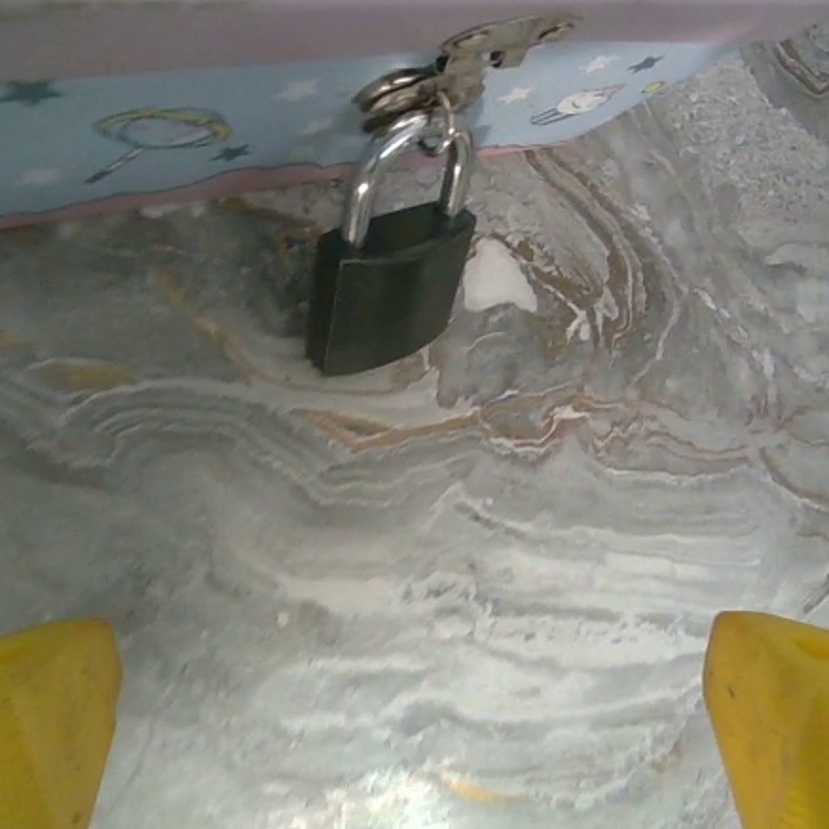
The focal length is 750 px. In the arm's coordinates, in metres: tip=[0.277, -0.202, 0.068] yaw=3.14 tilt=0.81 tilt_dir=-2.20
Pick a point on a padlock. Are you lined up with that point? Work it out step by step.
Padlock: pixel (389, 283)
Spot straight below the gripper: (258, 612)
Offset right in the image ≈ 0.013 m
Offset up in the image ≈ 0.059 m
Image right, in the arm's axes = (cos(yaw), sin(yaw)) = (cos(3.14), sin(3.14)) = (-1.000, 0.002)
Image up, in the arm's axes = (-sin(yaw), cos(yaw)) = (-0.002, -1.000)
Move = offset right * image right + offset up * image up = 0.013 * (-1.000, 0.002) + 0.059 * (-0.002, -1.000) = (-0.013, -0.059) m
Target = tip + move = (0.277, -0.202) + (-0.013, -0.059) = (0.264, -0.261) m
Length of the move = sqrt((-0.013)^2 + (-0.059)^2) = 0.060 m
Lined up (within 0.02 m)? 0.060 >= 0.02, so no
